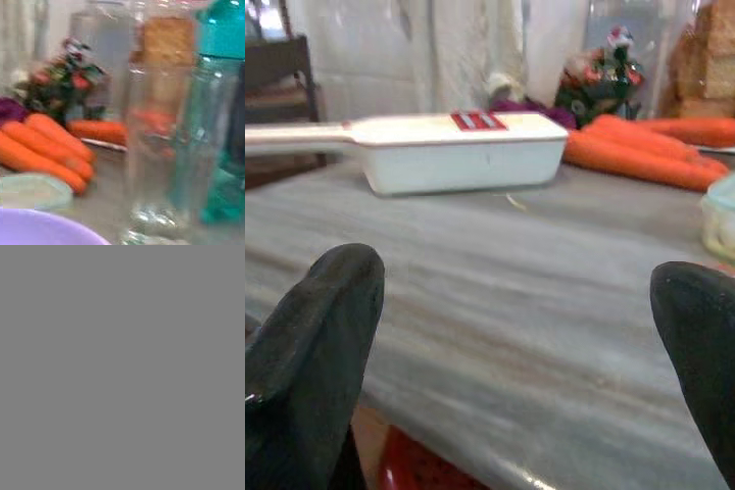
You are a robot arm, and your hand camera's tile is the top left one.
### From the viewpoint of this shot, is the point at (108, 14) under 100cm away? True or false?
true

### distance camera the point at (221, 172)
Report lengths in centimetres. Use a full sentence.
In this image, the depth of the point at (221, 172) is roughly 37.4cm.

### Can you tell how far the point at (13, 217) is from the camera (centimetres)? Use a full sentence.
Along the camera's viewing axis, the point at (13, 217) is 23.3cm out.

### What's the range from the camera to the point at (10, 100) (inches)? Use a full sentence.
The z-distance from the camera to the point at (10, 100) is 26.6in.

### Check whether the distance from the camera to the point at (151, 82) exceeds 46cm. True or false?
false

